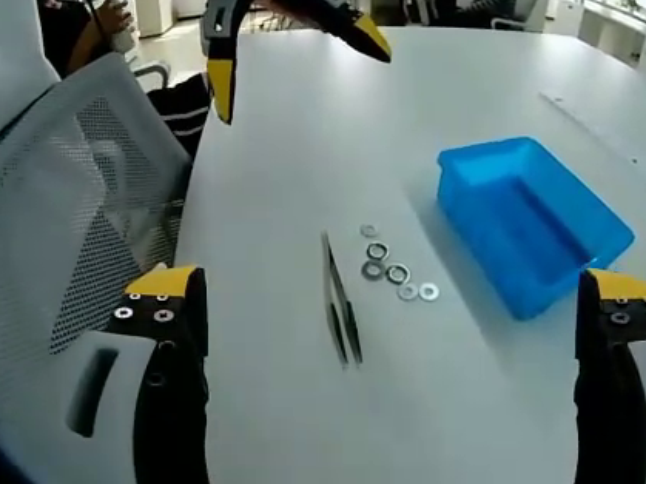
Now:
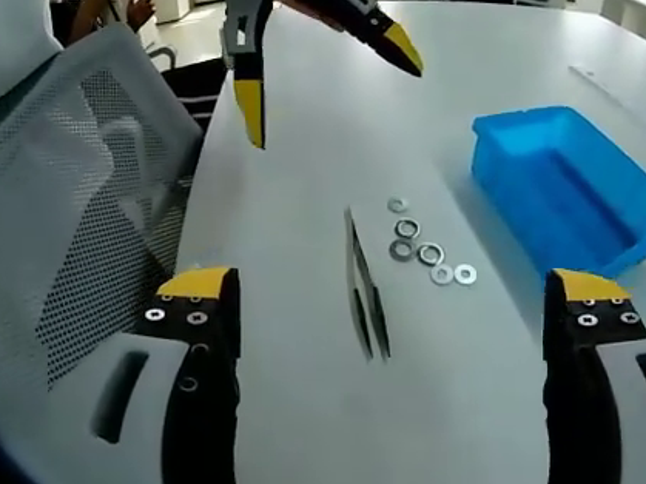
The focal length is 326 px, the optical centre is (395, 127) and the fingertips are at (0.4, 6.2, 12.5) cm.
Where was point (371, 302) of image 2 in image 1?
[346, 316]
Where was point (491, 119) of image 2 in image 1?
[455, 152]
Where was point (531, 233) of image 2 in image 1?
[489, 255]
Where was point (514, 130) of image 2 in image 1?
[477, 161]
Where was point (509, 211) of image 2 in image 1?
[470, 236]
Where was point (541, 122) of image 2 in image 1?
[504, 153]
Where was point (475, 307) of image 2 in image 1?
[438, 321]
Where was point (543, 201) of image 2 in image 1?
[502, 226]
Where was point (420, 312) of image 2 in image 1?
[388, 325]
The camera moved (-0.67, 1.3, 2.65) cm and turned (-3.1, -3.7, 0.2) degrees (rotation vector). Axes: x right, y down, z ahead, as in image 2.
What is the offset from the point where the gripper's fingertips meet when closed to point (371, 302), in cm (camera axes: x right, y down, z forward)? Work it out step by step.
Match in image 1: (346, 316)
Lens distortion: too large to triangulate
Depth by eye ≈ 18.3 cm
Right of the camera ≈ -1.5 cm
Down from the camera ≈ 11.0 cm
Offset = (right, down, depth) - fingertips = (-1.5, 11.0, 18.3) - (0.4, 6.2, 12.5) = (-1.9, 4.8, 5.8) cm
Is that point where the fingertips would close? no
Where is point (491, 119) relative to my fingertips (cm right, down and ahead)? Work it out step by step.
Match in image 1: (455, 152)
Lens distortion: too large to triangulate
Depth by eye ≈ 27.1 cm
Right of the camera ≈ 8.2 cm
Down from the camera ≈ -0.7 cm
Offset = (right, down, depth) - fingertips = (8.2, -0.7, 27.1) - (0.4, 6.2, 12.5) = (7.8, -6.9, 14.6) cm
Is that point where the fingertips would close? no
